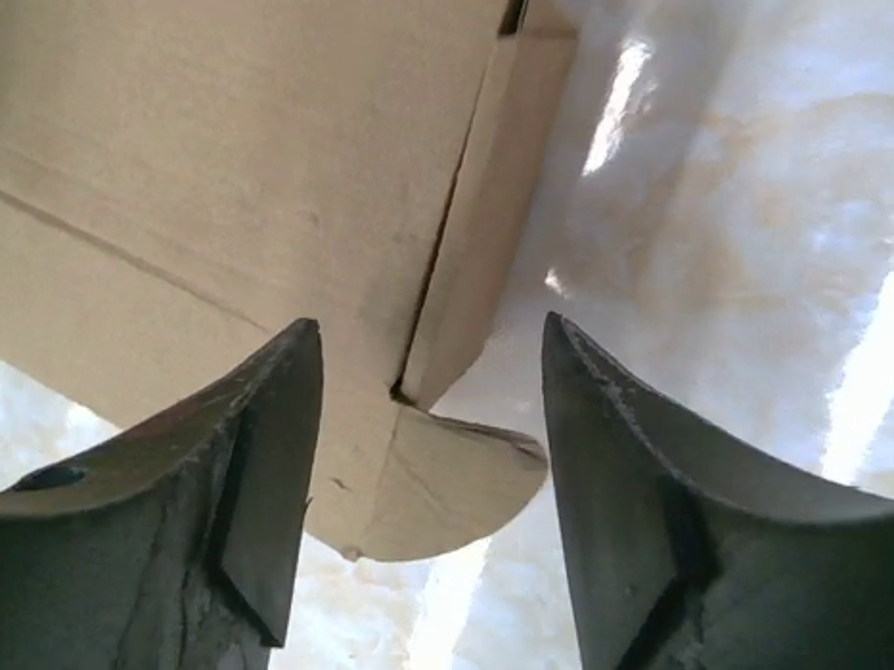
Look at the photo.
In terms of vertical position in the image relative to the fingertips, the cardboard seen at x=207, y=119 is further up.
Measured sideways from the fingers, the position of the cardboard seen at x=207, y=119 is 5.2 centimeters to the left.
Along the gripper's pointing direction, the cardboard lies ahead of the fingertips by 5.0 centimeters.
